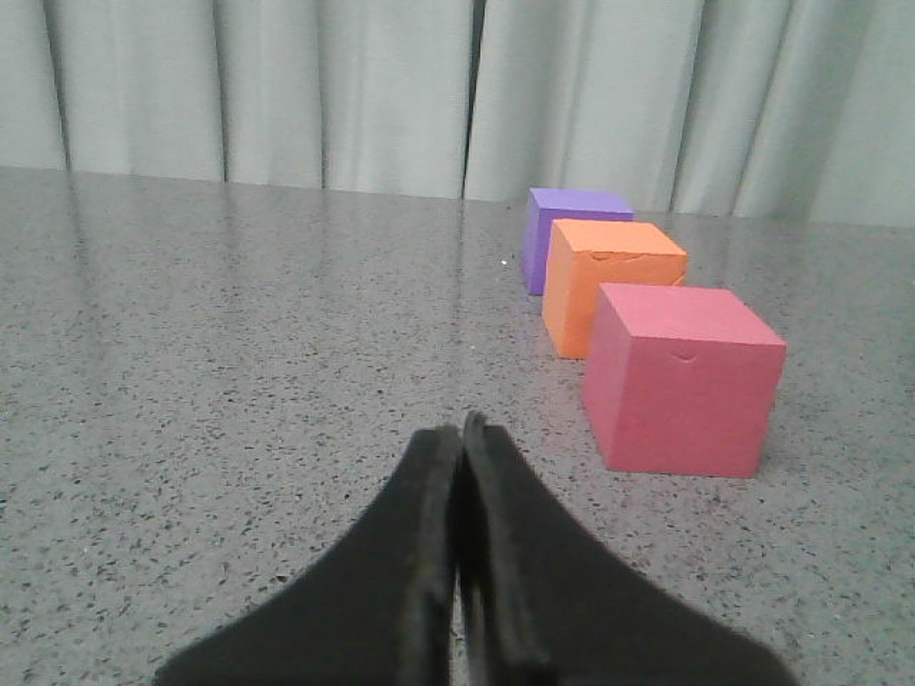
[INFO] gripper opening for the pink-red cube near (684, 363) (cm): 8.1
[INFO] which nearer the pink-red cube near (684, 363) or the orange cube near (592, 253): pink-red cube
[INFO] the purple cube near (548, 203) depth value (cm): 45.6
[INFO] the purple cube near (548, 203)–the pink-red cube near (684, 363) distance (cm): 21.1
